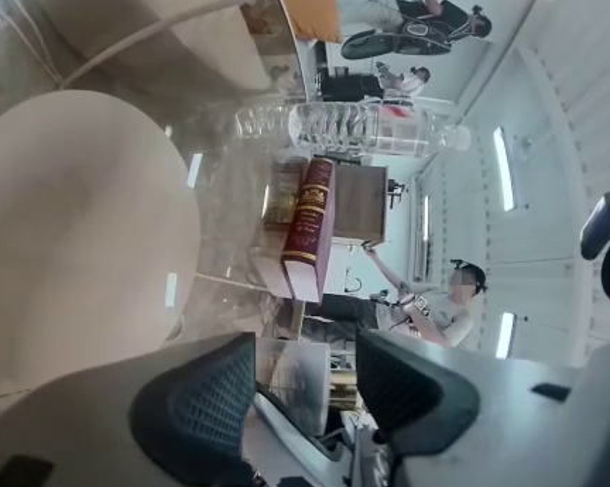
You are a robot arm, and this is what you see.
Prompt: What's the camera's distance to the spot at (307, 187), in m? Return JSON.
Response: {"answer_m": 0.344}

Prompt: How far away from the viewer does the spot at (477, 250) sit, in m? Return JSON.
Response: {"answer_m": 3.297}

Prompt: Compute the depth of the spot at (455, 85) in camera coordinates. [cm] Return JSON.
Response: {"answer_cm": 285.7}

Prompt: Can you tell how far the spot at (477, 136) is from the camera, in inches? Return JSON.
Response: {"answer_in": 123.2}

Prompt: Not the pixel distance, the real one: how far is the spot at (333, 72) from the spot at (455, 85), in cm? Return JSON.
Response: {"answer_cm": 243.6}

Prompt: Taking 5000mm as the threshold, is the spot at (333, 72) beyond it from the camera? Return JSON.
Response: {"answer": false}

